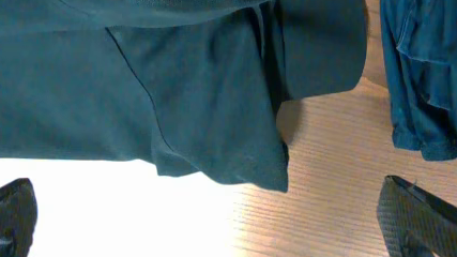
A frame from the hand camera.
### sideways offset the soft black garment near (98, 28) vs gripper
Report lengths in cm.
7.1 left

### The navy cloth near (451, 111) on the left side of the tool?
nope

### Estimate the vertical offset, in the end effector's frame, from the end-effector axis to the soft black garment near (98, 28). Report lengths in cm.
0.6 up

### How much further along its pointing direction must the tool tip go to reach the level of the navy cloth near (451, 111) in cm? Number only.
14.2

### By how much should the gripper move forward to bring its tips level with the soft black garment near (98, 28) in cm? Number only.
15.0

